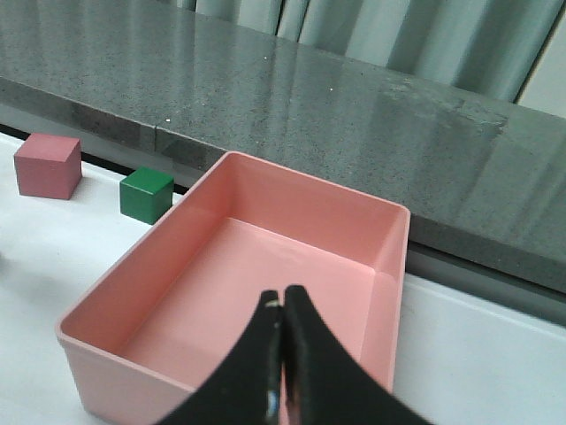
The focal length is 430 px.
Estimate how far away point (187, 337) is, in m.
0.427
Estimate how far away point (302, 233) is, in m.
0.581
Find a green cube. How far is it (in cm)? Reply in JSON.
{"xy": [146, 190], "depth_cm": 54.5}
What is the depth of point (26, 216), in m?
0.539
